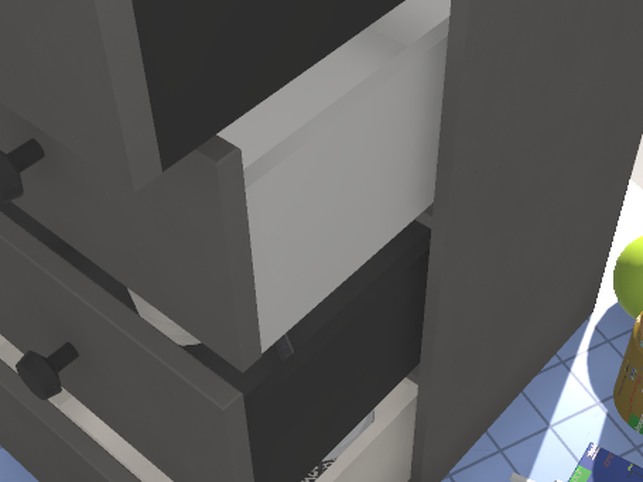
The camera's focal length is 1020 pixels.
**Question:** From the camera, how far is the point at (149, 420) in centimeters? No need to be exact.
**Answer:** 52 centimetres

**Question:** From the camera, how far is the point at (570, 159) in centimeters? No need to be exact.
**Answer:** 59 centimetres

**Question:** From the camera, how far is the point at (591, 308) in centimeters? No need to be exact.
**Answer:** 80 centimetres

**Question:** From the camera, how far is the point at (413, 419) in centimeters? No need to be exact.
**Answer:** 64 centimetres

**Question:** From the camera, how far is the point at (277, 115) in centimeters? No need to be exact.
**Answer:** 55 centimetres

